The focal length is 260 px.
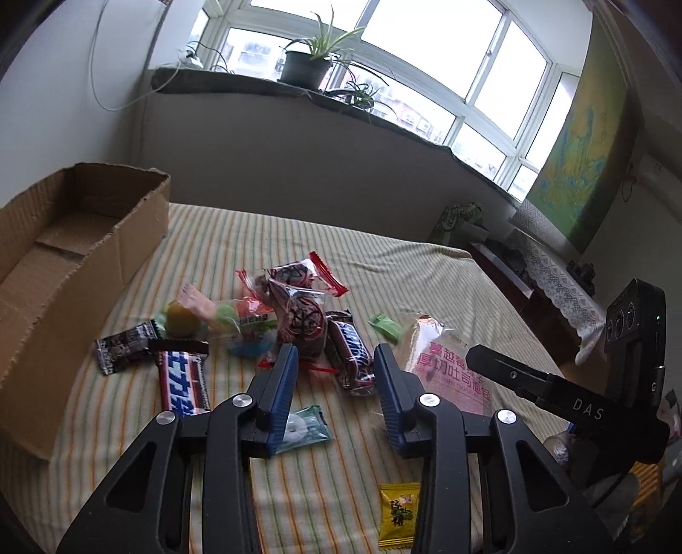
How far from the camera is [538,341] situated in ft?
1.133

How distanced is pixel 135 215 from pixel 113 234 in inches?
1.25

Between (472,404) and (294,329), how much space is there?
0.145 meters

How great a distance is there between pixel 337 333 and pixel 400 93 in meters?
1.650

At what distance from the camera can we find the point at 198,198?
668 mm

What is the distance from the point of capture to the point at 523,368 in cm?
12.6

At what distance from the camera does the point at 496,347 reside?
0.982ft

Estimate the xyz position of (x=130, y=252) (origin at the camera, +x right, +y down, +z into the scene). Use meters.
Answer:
(-0.160, -0.024, 0.158)

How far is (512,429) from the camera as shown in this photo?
56 mm

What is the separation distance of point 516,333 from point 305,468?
0.373 meters

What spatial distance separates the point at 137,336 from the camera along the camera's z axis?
0.137m

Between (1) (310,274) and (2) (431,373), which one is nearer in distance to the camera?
(2) (431,373)

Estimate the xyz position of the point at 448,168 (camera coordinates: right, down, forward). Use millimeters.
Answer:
(410, -415, 828)

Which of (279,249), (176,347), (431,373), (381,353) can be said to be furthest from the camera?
(279,249)

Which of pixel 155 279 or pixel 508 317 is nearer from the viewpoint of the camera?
pixel 155 279

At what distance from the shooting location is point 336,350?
0.640 feet

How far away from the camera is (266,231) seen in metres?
0.305

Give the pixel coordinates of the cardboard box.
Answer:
(76, 264)
